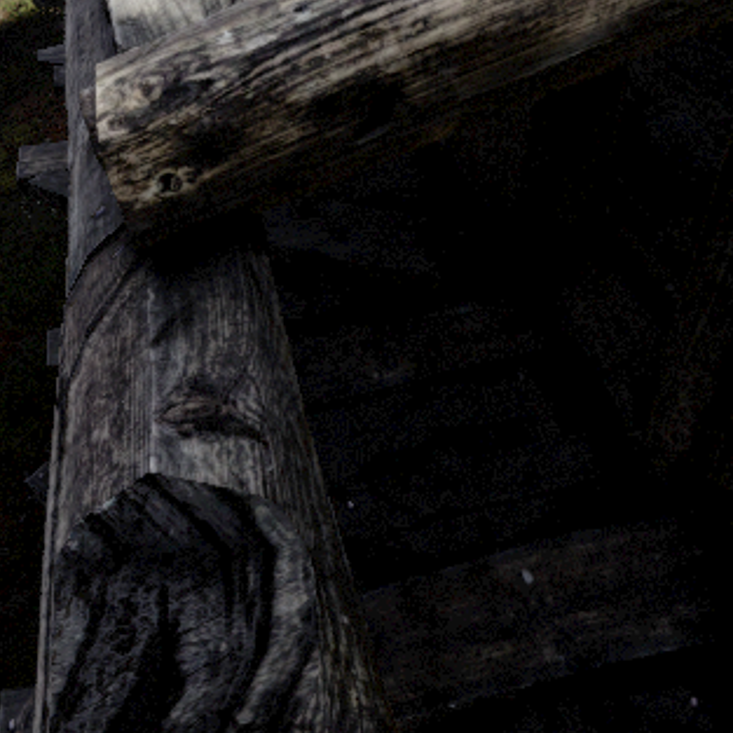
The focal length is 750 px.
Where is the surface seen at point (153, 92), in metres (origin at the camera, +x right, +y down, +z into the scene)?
(-0.39, -0.50, 1.28)

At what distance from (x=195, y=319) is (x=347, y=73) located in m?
0.55

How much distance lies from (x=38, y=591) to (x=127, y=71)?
647 cm

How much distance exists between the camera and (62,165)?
555 centimetres

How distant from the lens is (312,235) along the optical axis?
15.4 feet

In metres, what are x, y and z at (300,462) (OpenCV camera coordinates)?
(-0.12, 0.16, 1.33)

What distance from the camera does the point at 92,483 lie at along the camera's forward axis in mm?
1280

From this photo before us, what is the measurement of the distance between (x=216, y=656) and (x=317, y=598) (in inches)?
6.3

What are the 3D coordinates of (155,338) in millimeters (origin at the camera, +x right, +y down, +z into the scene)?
(-400, -53, 1384)

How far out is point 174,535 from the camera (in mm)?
1225

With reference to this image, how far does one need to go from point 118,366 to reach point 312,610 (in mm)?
576

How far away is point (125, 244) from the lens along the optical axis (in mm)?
1598

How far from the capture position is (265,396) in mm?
1324

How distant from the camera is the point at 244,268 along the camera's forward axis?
1.55 metres

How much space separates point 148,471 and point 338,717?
0.43 m

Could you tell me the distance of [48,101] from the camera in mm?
13082

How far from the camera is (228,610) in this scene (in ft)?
3.79

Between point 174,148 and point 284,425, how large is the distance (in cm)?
54
